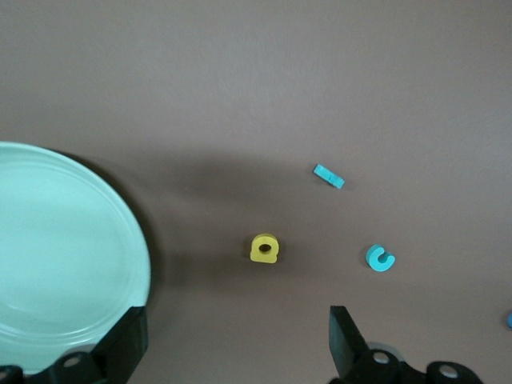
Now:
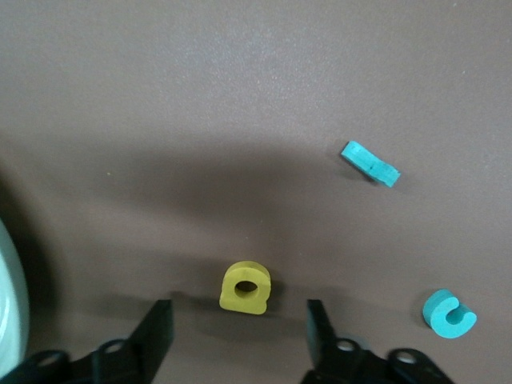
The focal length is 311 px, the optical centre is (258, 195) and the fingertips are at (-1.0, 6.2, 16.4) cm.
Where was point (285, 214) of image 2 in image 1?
[284, 205]
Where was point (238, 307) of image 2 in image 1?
[260, 259]
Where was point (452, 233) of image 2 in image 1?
[378, 212]
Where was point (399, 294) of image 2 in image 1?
[351, 248]
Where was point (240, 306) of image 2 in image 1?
[262, 259]
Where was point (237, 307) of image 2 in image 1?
[260, 259]
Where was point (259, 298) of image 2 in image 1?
[272, 253]
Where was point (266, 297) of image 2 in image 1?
[276, 253]
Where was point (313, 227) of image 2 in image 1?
[300, 212]
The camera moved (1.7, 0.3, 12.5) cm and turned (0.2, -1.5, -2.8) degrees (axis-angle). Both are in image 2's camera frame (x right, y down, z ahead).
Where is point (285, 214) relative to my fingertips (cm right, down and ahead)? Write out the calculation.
Same point in image 1: (284, 205)
Lens distortion: small
With the camera's turn undone = (284, 205) rotated by (-0.2, 1.5, 2.8) degrees = (292, 208)
Disparity in x = 292 - 285 = 7 px, too small to triangulate
Depth ≈ 15.4 cm
Right of the camera = (x - centre x) × depth / focal length = (285 - 258) × 15.4 / 311 = 1.3 cm
Down from the camera = (y - centre y) × depth / focal length = (214 - 195) × 15.4 / 311 = 0.9 cm
Offset = (right, down, depth) - fingertips = (1.3, 0.9, 15.4) - (-1.0, 6.2, 16.4) = (2.3, -5.3, -1.0) cm
Between the fingers? no
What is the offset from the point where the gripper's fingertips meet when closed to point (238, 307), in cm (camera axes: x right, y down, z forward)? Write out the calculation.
Same point in image 1: (260, 259)
Lens distortion: small
With the camera's turn undone = (260, 259) rotated by (-0.2, 1.5, 2.8) degrees = (265, 260)
Disparity in y = 260 - 307 = -47 px
Pixels from centre = 260 - 195 = 65 px
Depth = (focal length × move down - pixels from centre × move ahead) / disparity = (311 × 0.3 - 65 × 12.5) / (-47) = (93.3 - 812.5) / (-47) = -719.2 / (-47) = 15.3 cm
Right of the camera = (x - centre x) × depth / focal length = (238 - 258) × 15.3 / 311 = -1.0 cm
Down from the camera = (y - centre y) × depth / focal length = (307 - 195) × 15.3 / 311 = 5.5 cm
Offset = (right, down, depth) - fingertips = (-1.0, 5.5, 15.3) - (-1.0, 6.2, 16.4) = (0.0, -0.7, -1.1) cm
Between the fingers? yes
